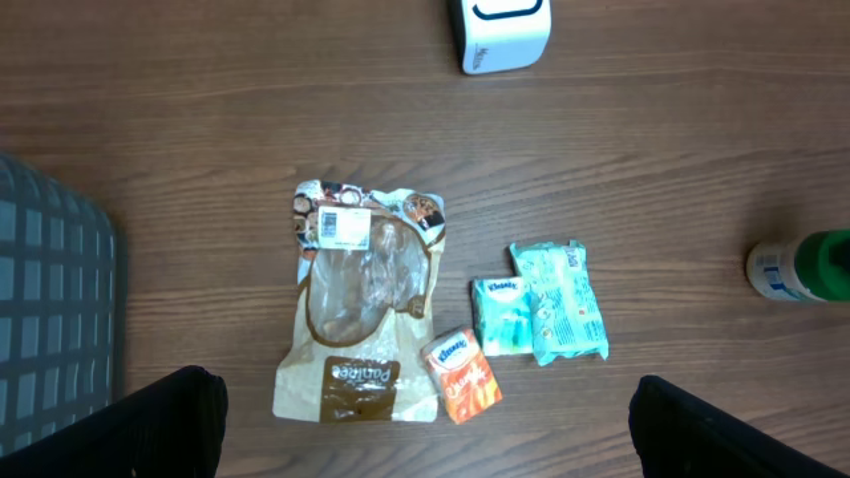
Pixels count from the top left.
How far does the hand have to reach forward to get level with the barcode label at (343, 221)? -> About 0.305 metres
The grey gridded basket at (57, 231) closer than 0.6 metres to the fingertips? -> Yes
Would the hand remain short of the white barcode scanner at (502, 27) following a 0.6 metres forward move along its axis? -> No
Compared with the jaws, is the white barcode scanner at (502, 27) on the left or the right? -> Right
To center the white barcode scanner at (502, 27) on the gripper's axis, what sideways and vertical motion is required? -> 0.073 metres to the right, 0.075 metres up
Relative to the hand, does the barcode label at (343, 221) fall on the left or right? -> Left
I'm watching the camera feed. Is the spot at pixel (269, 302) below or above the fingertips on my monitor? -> Above
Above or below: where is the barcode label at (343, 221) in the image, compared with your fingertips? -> Above
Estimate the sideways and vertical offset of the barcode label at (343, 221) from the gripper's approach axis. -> 0.080 metres to the left, 0.092 metres down
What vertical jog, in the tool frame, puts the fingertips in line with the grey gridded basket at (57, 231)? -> 0.058 metres down
